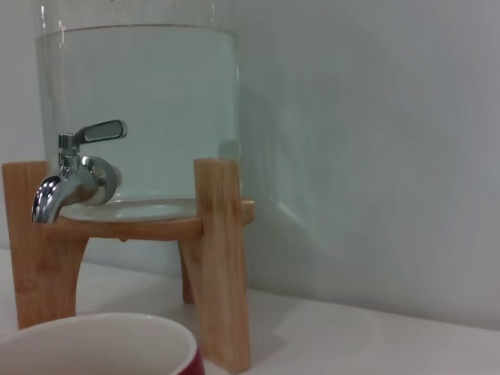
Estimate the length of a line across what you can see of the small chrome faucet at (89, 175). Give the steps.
True size ≈ 4.0 cm
Edge pixels: (59, 164), (116, 186)
Size in pixels = √((116 − 59)² + (186 − 164)²) = 61 px
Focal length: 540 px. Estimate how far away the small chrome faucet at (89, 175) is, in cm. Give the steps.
Depth = focal length × true size / size in pixels = 540 × 4.0 / 61 = 35.4 cm
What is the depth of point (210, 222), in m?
0.359
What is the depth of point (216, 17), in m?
0.390
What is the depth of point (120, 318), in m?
0.235
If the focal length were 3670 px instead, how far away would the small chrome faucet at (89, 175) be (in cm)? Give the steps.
Depth = focal length × true size / size in pixels = 3670 × 4.0 / 61 = 240.7 cm
